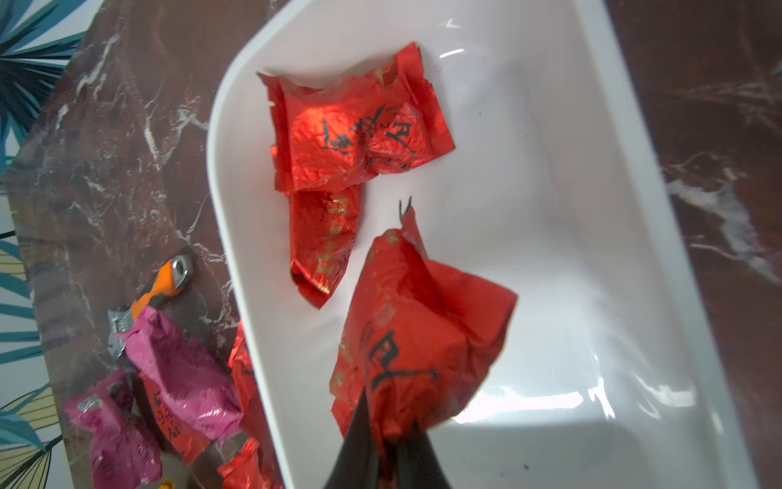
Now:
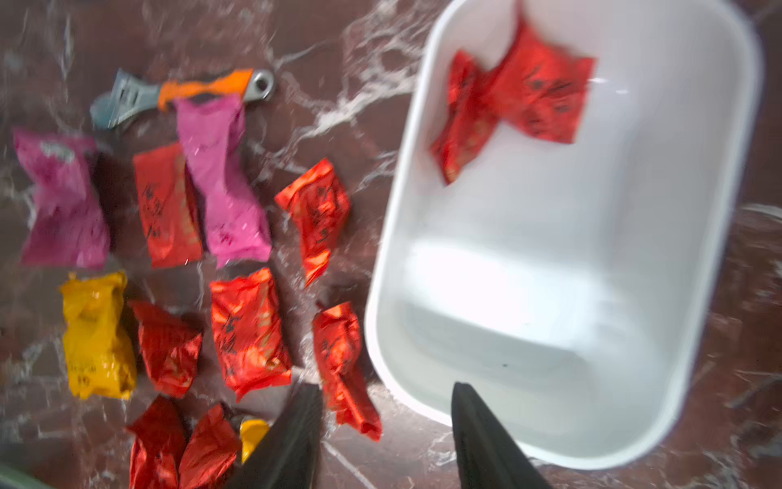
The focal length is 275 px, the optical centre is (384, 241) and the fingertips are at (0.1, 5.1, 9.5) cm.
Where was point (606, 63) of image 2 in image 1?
[427, 38]
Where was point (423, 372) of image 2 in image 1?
out of view
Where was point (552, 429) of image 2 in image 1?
out of view
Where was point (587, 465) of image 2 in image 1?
out of view
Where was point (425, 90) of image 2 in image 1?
[231, 242]
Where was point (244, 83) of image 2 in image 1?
[169, 275]
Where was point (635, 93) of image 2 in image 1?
[477, 40]
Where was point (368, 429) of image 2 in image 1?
out of view
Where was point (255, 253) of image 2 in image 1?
[237, 424]
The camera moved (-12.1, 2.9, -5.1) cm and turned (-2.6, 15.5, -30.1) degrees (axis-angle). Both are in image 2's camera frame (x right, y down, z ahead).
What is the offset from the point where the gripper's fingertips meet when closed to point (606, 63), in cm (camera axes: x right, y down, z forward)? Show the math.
Match in image 1: (427, 38)
Lens distortion: small
With the camera's turn undone = (427, 38) rotated by (2.6, -15.5, 30.1) degrees = (453, 60)
Disparity in x = 453 − 606 = -153 px
Pixels from centre = 453 − 384 = 69 px
Depth = (focal length × move right − pixels from centre × move ahead) / disparity = (275 × (-12.1) − 69 × (-5.1)) / (-153) = (-3327.5 − (-351.9)) / (-153) = -2975.6 / (-153) = 19.4 cm
Right of the camera ≈ 15.7 cm
Down from the camera ≈ -11.7 cm
Offset = (right, down, depth) − fingertips = (15.7, -11.7, 19.4) − (0.1, 5.1, 9.5) = (15.6, -16.8, 9.9) cm
Would the fingertips close on that exact spot? no
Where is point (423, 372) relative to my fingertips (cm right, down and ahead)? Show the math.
Match in image 1: out of view, so can't triangulate
Depth ≈ 19.3 cm
Right of the camera ≈ 2.8 cm
Down from the camera ≈ 8.6 cm
Offset = (right, down, depth) − fingertips = (2.8, 8.6, 19.3) − (0.1, 5.1, 9.5) = (2.7, 3.5, 9.8) cm
Would the fingertips close on that exact spot? no
